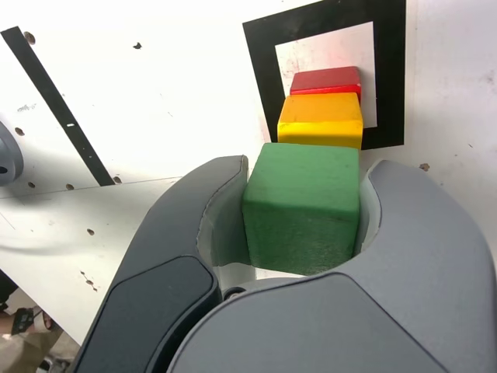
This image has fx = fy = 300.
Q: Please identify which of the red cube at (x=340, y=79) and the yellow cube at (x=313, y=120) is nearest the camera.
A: The yellow cube.
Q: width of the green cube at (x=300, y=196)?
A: Around 39 mm.
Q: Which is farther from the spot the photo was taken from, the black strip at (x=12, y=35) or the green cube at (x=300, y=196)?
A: The black strip.
